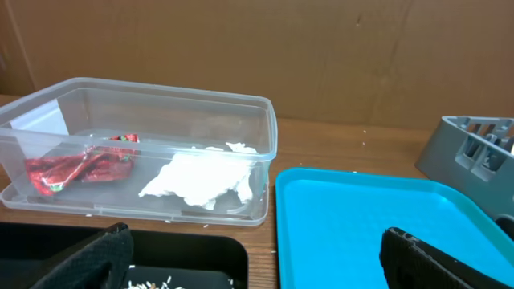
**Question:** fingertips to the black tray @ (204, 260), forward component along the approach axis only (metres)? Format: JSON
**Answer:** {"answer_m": 0.112}

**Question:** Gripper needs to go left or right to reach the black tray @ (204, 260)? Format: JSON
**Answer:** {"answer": "left"}

